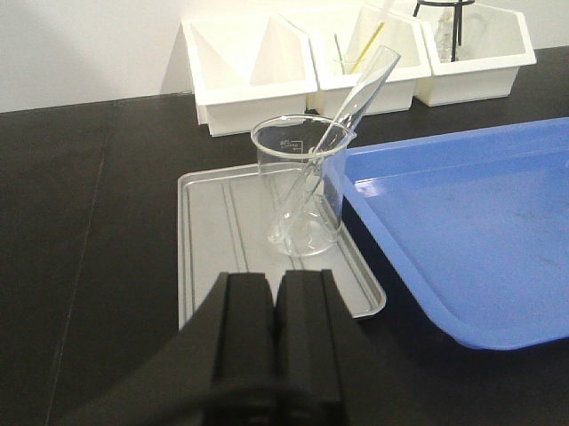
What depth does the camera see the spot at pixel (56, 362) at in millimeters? 290mm
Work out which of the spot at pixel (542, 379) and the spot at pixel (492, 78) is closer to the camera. the spot at pixel (542, 379)
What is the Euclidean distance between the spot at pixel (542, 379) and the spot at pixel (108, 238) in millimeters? 349mm
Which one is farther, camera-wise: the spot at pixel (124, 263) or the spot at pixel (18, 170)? the spot at pixel (18, 170)
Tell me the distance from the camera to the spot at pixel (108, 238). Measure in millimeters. 402mm
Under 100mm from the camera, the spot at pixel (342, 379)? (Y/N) Y
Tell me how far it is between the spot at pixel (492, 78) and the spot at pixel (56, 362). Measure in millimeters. 624mm
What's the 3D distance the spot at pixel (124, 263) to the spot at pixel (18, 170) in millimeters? 252mm
